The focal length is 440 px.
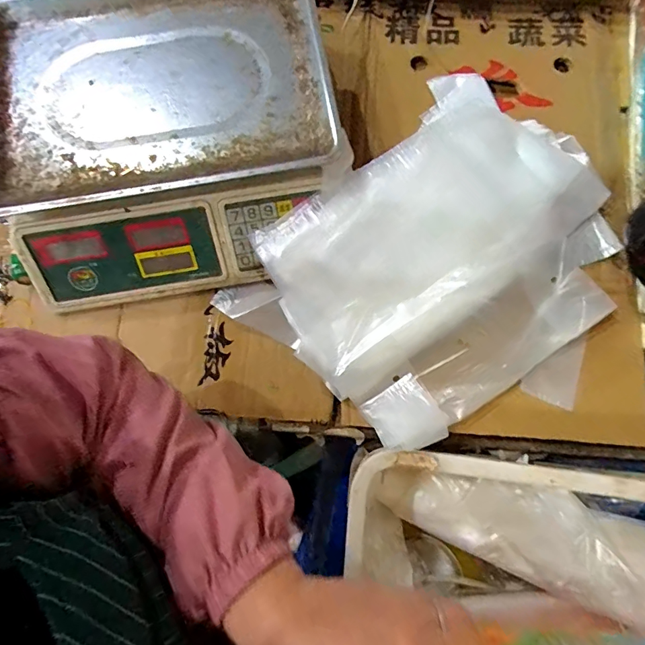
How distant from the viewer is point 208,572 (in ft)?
0.83

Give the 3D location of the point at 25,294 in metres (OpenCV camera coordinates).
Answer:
(-0.327, -0.031, 0.477)

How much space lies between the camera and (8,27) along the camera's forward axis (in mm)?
420

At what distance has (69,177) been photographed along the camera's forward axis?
401 millimetres

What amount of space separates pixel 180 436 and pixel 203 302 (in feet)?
0.67

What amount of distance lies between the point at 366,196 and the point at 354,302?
0.347 ft

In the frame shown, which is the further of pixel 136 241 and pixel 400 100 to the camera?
pixel 400 100

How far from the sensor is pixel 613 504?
435mm

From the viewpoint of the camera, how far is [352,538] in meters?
0.34

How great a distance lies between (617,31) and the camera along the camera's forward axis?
54.3 centimetres

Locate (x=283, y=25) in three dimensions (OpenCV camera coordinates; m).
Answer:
(-0.040, -0.305, 0.437)

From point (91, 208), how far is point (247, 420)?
0.26 metres

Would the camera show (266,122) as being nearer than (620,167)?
Yes

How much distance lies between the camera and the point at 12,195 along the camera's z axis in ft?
1.31

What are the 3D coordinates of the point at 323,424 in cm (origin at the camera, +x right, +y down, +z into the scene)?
(0.1, 10.9, 47.6)

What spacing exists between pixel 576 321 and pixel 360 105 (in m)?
0.35

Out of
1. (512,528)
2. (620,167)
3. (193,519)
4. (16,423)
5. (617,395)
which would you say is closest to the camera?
(16,423)

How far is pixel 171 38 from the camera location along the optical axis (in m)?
0.44

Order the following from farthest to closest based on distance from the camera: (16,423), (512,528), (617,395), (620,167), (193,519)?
(620,167) > (617,395) > (512,528) > (193,519) > (16,423)

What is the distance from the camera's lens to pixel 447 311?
0.45 meters

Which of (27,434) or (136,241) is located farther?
(136,241)

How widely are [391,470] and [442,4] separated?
56.4 cm

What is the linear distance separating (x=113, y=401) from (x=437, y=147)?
1.237 ft
